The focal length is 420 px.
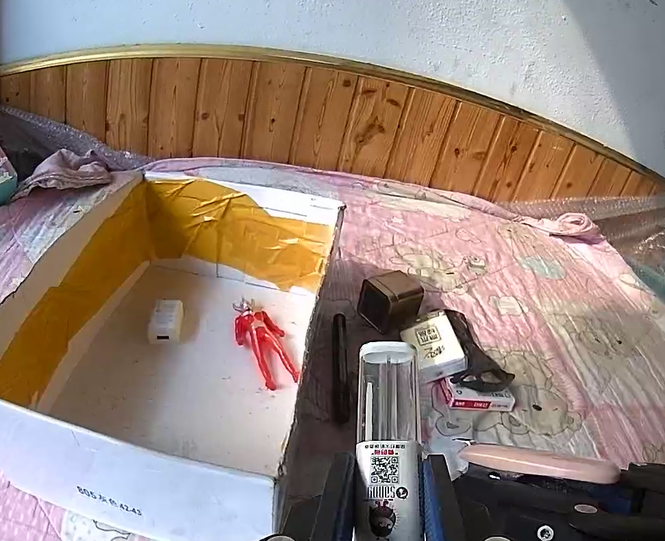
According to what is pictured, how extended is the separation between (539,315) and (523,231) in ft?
1.005

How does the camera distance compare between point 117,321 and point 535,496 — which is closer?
point 535,496

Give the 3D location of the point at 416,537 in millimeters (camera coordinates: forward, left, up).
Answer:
(94, -21, -70)

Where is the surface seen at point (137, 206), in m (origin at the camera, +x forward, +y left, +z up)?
(0.422, 0.211, 0.078)

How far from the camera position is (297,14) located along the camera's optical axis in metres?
0.628

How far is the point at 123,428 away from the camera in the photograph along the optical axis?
296mm

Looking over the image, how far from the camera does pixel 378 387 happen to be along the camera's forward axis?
0.123 m

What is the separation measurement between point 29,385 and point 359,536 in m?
0.307

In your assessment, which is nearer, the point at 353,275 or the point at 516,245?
the point at 353,275

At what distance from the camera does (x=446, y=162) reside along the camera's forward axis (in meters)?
0.788

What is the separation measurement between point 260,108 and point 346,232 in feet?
0.969

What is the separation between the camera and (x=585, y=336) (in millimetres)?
523

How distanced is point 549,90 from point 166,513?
2.877 ft

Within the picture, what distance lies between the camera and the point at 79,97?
652mm

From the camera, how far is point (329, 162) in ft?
2.562

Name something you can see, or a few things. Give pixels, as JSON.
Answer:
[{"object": "clear tube", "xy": [388, 434]}]

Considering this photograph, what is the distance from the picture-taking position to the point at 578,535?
0.078 m

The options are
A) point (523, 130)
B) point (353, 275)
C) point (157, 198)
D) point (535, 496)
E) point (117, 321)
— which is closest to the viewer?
point (535, 496)
